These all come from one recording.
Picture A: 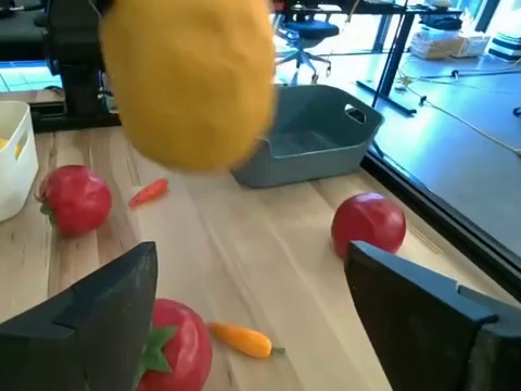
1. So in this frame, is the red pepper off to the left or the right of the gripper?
left
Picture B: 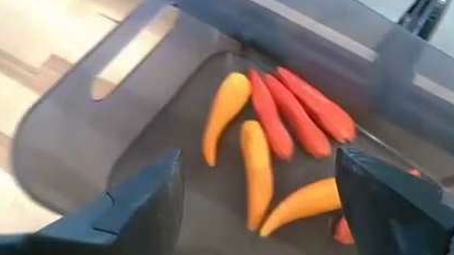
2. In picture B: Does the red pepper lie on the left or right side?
right
